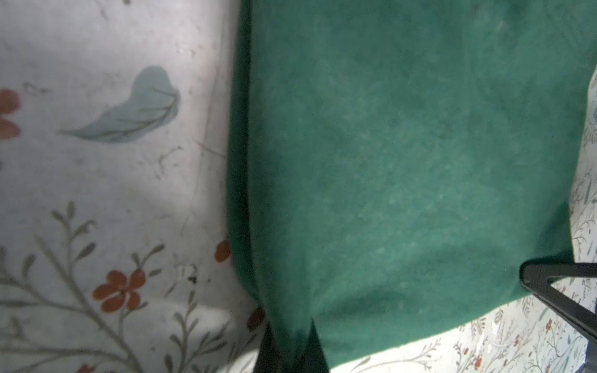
**what is distance of point (491, 107) to the camera
Measure in meters. Number only.**
0.124

**what is distance of the green t-shirt located at (410, 148) to the camera
Measure in meters. Number only.**
0.098

**what is distance of point (82, 356) to the camera
Measure in meters. Number only.**
0.065

**what is distance of point (238, 88) to the camera
Measure in meters. Number only.**
0.075

**what is distance of point (30, 285) to the camera
Measure in meters. Number only.**
0.057

